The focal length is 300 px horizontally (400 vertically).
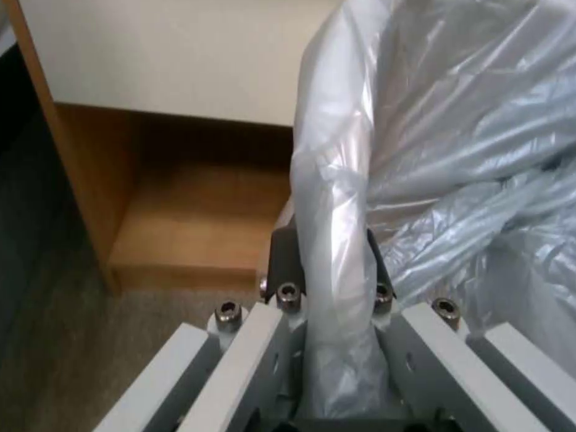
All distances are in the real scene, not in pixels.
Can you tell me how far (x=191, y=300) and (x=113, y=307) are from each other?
0.125m

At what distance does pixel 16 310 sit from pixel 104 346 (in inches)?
5.54

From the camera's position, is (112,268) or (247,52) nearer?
(247,52)

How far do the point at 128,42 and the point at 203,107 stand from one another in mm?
79

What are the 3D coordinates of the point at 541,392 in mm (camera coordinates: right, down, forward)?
(55, 29, 65)

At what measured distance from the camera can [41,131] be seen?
479mm

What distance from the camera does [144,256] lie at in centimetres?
48.3

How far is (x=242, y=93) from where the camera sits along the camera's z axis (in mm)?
314

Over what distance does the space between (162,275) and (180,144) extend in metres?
0.230

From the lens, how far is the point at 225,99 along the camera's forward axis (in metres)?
0.316

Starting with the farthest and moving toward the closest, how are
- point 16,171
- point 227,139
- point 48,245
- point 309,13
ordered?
1. point 227,139
2. point 48,245
3. point 16,171
4. point 309,13

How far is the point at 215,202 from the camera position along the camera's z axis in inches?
22.10

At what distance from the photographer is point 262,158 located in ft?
2.107

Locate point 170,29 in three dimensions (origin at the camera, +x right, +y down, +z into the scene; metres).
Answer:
(-0.107, -0.127, 0.275)

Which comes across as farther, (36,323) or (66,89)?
(36,323)

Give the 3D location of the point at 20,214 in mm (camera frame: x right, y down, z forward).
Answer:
(-407, -2, 458)

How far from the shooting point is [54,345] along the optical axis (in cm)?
45.9

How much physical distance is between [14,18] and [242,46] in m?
0.198

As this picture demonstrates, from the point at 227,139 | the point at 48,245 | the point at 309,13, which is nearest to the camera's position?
the point at 309,13

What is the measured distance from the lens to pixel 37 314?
0.477 meters

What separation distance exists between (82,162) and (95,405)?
25.6 cm

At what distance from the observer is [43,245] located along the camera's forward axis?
1.696ft

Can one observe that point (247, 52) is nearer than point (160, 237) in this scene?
Yes
